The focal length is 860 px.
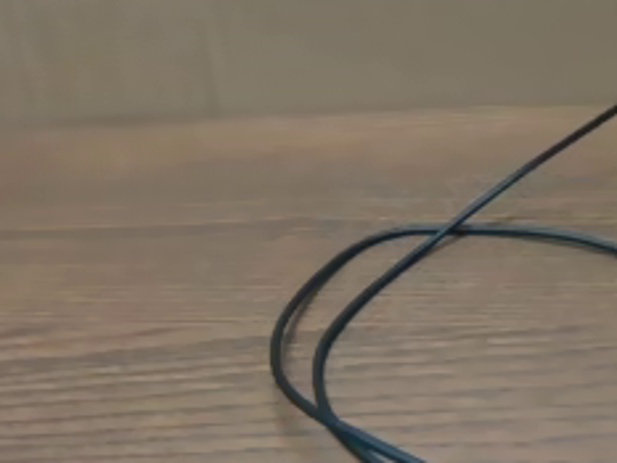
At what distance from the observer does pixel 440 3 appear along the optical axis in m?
0.590

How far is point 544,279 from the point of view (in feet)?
1.421

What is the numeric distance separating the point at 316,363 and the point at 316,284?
63 mm

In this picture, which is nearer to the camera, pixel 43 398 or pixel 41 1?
pixel 43 398

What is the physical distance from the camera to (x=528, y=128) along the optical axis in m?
0.582

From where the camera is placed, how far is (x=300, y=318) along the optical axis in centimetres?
42.7

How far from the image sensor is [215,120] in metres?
0.650

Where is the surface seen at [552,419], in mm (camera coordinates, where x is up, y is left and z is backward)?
(-75, -99, -352)

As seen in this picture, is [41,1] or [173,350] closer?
[173,350]

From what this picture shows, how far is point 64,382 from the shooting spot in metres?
0.406

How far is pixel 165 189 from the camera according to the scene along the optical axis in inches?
21.99

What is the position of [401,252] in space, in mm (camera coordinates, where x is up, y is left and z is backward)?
(-11, -51, -469)

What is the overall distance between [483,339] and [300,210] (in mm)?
161

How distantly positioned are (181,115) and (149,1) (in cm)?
9.1

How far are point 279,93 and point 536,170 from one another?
21.0 centimetres

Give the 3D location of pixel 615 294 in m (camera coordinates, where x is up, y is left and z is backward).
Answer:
(-0.031, -0.150, -0.416)

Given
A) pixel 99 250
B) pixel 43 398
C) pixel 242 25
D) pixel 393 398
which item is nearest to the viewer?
pixel 393 398

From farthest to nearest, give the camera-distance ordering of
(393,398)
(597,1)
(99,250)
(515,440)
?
1. (597,1)
2. (99,250)
3. (393,398)
4. (515,440)

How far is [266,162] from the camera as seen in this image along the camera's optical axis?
0.579 meters

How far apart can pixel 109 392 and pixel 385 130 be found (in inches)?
11.27

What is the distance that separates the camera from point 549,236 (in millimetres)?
465

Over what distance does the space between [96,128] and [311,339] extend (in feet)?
1.054
